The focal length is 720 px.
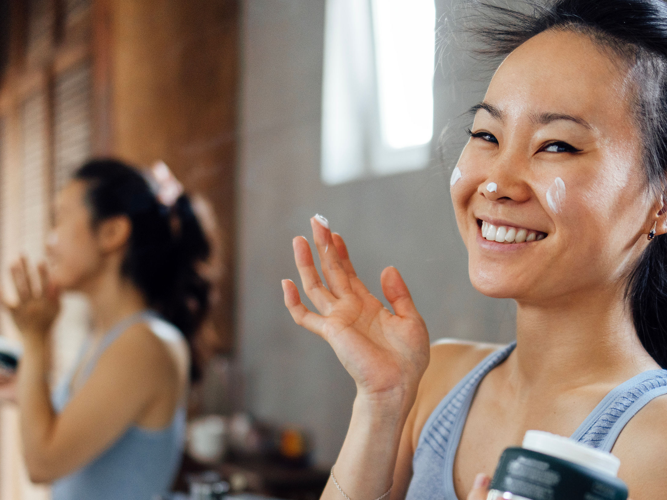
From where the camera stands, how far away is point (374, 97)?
3.66ft

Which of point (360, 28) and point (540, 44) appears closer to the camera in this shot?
point (540, 44)

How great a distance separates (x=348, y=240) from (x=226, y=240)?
328 mm

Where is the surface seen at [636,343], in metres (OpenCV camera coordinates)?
(0.30, 0.09, 0.71)

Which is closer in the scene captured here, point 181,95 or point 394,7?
point 394,7

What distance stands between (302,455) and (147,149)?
659 mm

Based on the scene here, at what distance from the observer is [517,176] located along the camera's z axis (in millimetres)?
655

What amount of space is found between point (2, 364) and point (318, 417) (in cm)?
67

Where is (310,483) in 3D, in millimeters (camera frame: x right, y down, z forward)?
(-37, 376, 1166)

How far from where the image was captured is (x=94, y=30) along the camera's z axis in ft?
4.82

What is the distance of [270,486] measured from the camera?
1245 millimetres

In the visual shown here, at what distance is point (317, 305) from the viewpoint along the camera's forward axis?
29.7 inches

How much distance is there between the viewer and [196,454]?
1.35 m

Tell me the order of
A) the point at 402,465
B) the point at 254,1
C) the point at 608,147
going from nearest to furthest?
the point at 608,147 < the point at 402,465 < the point at 254,1

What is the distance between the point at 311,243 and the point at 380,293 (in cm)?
20

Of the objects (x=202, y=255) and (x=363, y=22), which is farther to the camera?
(x=202, y=255)

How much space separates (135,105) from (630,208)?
105cm

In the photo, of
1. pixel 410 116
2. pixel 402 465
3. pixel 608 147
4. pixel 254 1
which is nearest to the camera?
pixel 608 147

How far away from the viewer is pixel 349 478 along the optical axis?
73cm

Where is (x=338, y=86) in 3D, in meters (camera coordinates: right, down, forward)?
(0.01, -0.27, 1.17)

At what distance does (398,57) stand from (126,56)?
2.08 feet

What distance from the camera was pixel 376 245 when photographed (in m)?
1.06

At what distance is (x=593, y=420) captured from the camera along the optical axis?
25.4 inches
